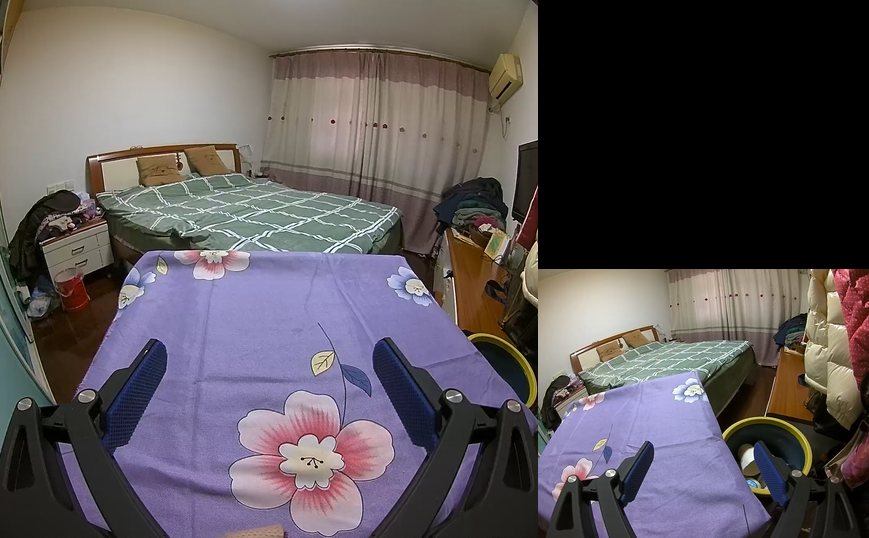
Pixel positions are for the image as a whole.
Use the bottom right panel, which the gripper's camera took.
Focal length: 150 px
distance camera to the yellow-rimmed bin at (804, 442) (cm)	29.7
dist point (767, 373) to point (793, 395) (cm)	195.3
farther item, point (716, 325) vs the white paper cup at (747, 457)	point (716, 325)
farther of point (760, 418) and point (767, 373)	point (767, 373)
